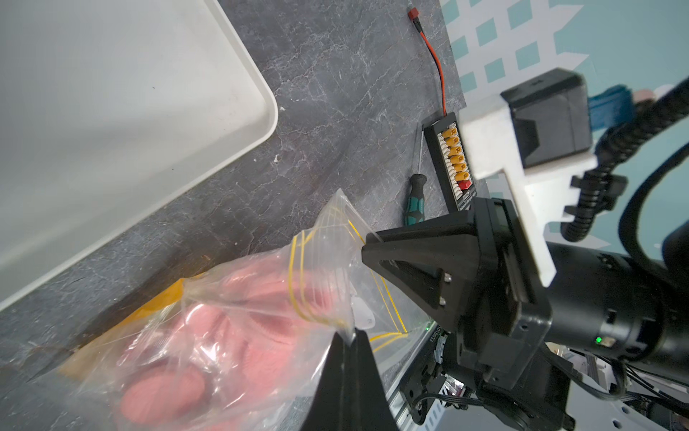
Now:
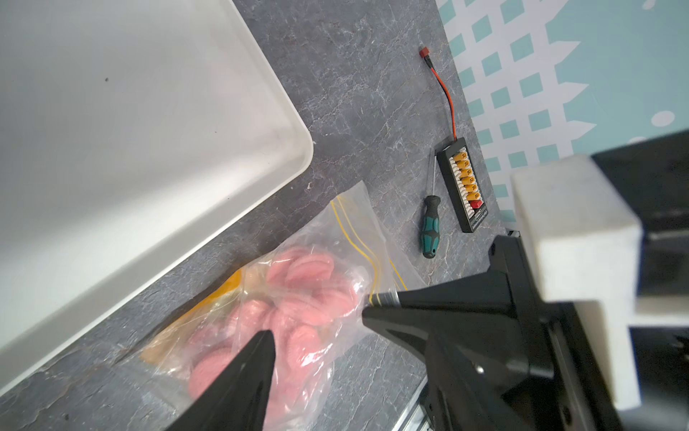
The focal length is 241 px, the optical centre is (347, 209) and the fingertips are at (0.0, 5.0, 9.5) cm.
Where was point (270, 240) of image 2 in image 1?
[228, 219]
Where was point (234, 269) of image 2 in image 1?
[183, 253]
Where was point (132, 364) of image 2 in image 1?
[47, 382]
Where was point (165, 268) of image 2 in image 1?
[92, 244]
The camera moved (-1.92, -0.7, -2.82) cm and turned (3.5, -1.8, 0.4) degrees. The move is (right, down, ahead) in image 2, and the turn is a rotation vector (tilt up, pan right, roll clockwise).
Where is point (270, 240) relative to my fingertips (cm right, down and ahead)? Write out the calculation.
In image 1: (228, 219)
Lens distortion: small
With the camera's turn undone = (228, 219) rotated by (-3.5, 1.8, -0.4) degrees = (237, 234)
Parallax in x = 237 - 270 = -33 px
Pixels from centre = 237 - 347 = -110 px
Depth = (focal length × move right - pixels from centre × move ahead) / parallax = (241 × (-1.92) - (-110) × (-2.82)) / (-33) = (-462.72 - 310.2) / (-33) = -772.92 / (-33) = 23.4 cm
Right of the camera ≈ -7.5 cm
Down from the camera ≈ 2.8 cm
Offset = (right, down, depth) - fingertips = (-7.5, 2.8, 23.4) - (0.0, 5.0, 9.5) = (-7.5, -2.2, 13.9) cm
Between the fingers? no
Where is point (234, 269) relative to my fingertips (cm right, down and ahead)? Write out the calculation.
In image 1: (183, 253)
Lens distortion: small
With the camera's turn undone = (183, 253) rotated by (-3.5, 1.8, -0.4) degrees = (192, 268)
Parallax in x = 192 - 234 = -42 px
Pixels from centre = 192 - 347 = -155 px
Depth = (focal length × move right - pixels from centre × move ahead) / parallax = (241 × (-1.92) - (-155) × (-2.82)) / (-42) = (-462.72 - 437.1) / (-42) = -899.82 / (-42) = 21.4 cm
Right of the camera ≈ -10.1 cm
Down from the camera ≈ 5.0 cm
Offset = (right, down, depth) - fingertips = (-10.1, 5.0, 21.4) - (0.0, 5.0, 9.5) = (-10.1, 0.0, 11.9) cm
Between the fingers? no
